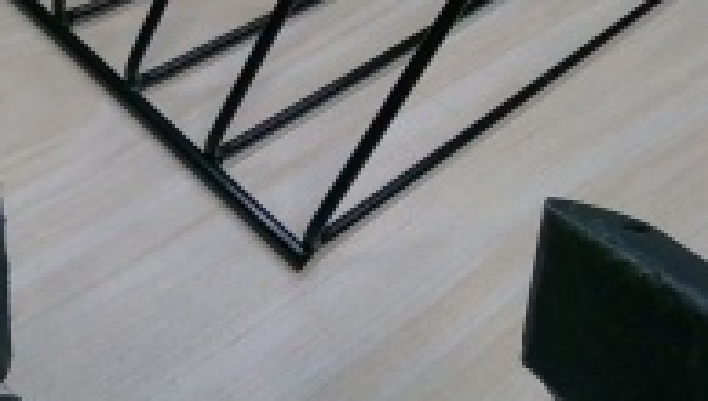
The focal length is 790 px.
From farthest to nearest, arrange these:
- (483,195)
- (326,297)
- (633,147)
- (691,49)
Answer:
(691,49), (633,147), (483,195), (326,297)

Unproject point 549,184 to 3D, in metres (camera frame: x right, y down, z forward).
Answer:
(0.047, -0.004, 0.212)

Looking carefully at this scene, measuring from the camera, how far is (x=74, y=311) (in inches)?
6.11

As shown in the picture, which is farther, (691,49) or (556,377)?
(691,49)

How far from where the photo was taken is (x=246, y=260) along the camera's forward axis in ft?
0.571

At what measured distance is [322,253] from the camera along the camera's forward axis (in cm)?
18.1

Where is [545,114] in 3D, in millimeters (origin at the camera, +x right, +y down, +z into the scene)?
(50, -23, 229)

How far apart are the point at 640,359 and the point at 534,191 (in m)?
0.125

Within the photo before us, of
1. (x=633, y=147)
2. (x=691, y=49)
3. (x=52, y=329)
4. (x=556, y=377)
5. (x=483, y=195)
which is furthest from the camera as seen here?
(x=691, y=49)

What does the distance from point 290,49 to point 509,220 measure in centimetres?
7.6

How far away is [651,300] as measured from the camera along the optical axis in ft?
0.276

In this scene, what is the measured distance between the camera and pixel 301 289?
6.81 inches

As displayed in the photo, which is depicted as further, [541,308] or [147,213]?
[147,213]

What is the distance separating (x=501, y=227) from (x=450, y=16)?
2.41 inches

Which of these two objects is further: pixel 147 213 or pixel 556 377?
pixel 147 213

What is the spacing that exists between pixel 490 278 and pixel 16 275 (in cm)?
10.5

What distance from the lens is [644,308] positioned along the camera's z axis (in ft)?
0.279

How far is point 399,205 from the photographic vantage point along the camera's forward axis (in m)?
0.195

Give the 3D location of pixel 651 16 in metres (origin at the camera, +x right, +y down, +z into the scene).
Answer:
(0.092, -0.058, 0.272)

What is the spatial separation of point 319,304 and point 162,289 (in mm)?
34

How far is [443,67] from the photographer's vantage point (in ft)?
0.766

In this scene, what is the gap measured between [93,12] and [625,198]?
0.149 meters

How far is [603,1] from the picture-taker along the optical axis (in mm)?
272
